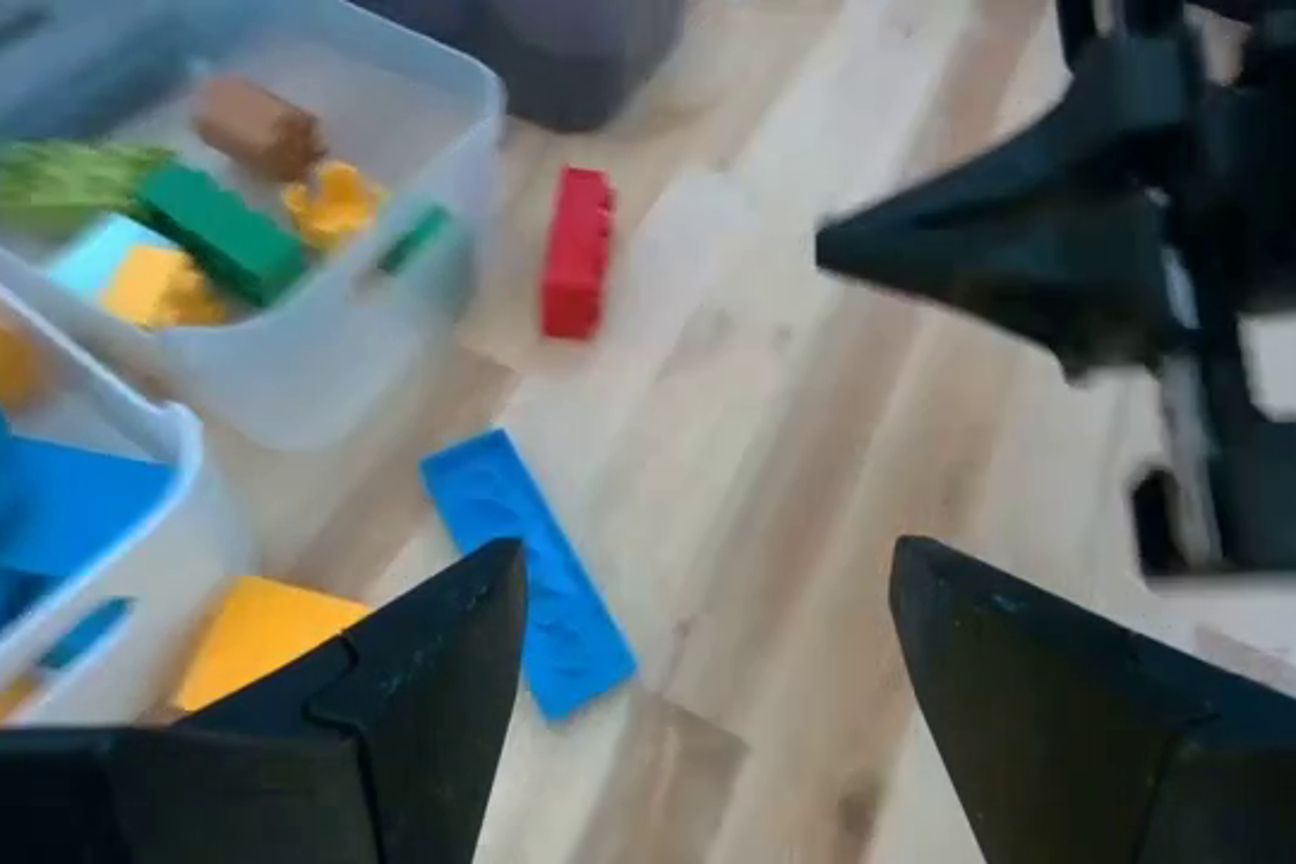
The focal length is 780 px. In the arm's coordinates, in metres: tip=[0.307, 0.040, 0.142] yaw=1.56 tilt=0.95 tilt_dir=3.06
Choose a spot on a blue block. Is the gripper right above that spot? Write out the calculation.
Blue block: at (579, 661)
Where the gripper would land: (637, 787)
Offset right in the picture ≈ -0.019 m
Offset up in the picture ≈ 0.034 m
Picture right, in the arm's axes = (cos(yaw), sin(yaw)) = (cos(1.56), sin(1.56)) = (0.011, 1.000)
Picture up, in the arm's axes = (-sin(yaw), cos(yaw)) = (-1.000, 0.011)
Move = offset right * picture right + offset up * picture up = -0.019 * (0.011, 1.000) + 0.034 * (-1.000, 0.011) = (-0.034, -0.019) m
New position = tip + move = (0.307, 0.040) + (-0.034, -0.019) = (0.273, 0.021) m
Distance to move = sqrt((-0.034)^2 + (-0.019)^2) = 0.039 m
Lined up (within 0.02 m)? 0.039 >= 0.02, so no
